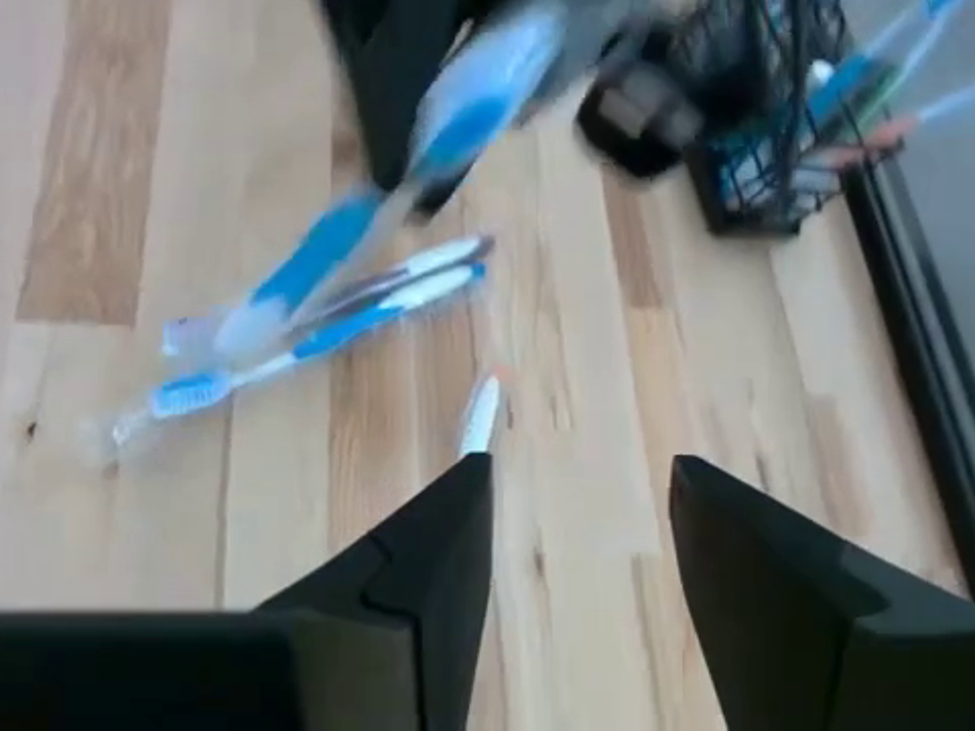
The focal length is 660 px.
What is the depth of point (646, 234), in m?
0.439
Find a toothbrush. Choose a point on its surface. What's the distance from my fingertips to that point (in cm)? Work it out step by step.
Where the fingertips would meet: at (583, 479), depth ≈ 10.9 cm
Toothbrush: at (202, 388), depth ≈ 29.0 cm
Ahead = object depth - fingertip depth = 29.0 - 10.9 = 18.1 cm
Right of the fingertips ≈ -15.1 cm
Down from the fingertips ≈ -0.9 cm
Total distance = sqrt(ahead^2 + right^2 + down^2) = sqrt(18.1^2 + (-15.1)^2 + (-0.9)^2) = 23.6 cm
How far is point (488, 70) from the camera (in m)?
0.114
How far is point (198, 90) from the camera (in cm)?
35.8
